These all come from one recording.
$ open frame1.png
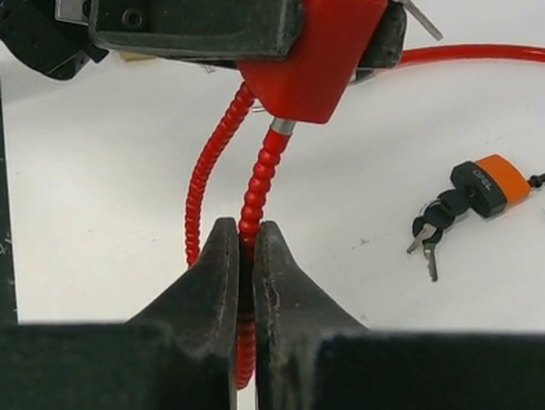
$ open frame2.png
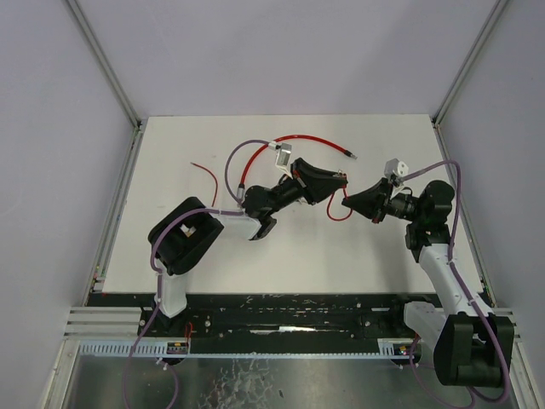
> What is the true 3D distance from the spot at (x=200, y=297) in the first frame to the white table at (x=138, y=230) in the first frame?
367 mm
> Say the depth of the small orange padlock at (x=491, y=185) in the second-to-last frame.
411 mm
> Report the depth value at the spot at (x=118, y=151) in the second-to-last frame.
500 mm
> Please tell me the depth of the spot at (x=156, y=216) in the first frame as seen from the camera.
452 mm
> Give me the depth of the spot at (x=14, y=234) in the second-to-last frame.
454 mm
